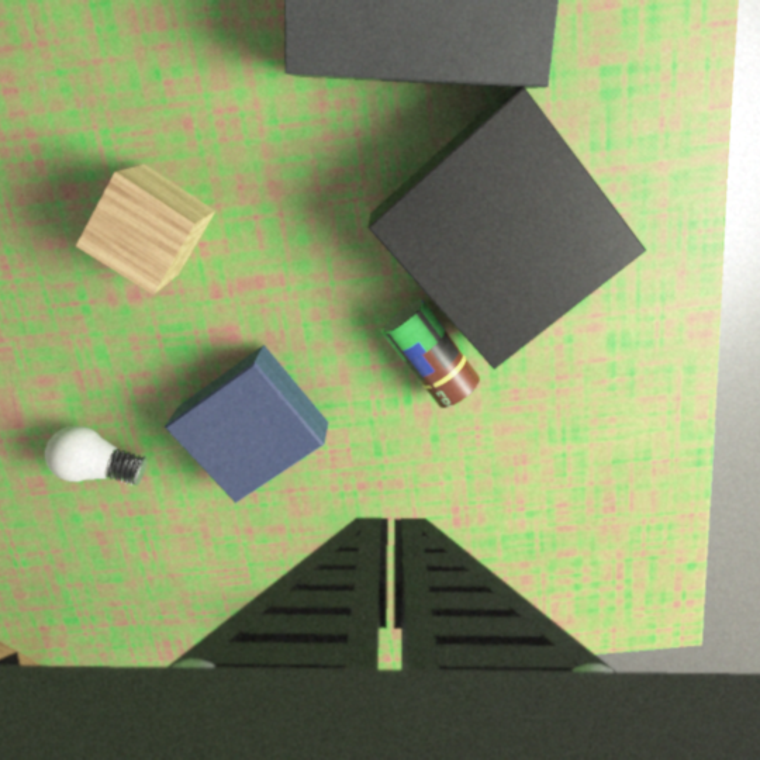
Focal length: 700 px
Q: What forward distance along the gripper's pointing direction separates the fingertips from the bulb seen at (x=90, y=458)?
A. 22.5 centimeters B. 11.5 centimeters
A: A
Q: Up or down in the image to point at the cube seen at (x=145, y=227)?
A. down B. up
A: B
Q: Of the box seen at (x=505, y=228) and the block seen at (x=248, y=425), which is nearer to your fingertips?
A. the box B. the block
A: A
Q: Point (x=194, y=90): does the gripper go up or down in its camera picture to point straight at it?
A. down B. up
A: B
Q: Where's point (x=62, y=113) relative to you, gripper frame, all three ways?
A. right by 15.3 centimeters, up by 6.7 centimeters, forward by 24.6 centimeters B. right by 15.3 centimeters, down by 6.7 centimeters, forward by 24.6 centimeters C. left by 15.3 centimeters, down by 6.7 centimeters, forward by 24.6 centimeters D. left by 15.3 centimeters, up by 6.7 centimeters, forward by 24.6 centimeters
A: D
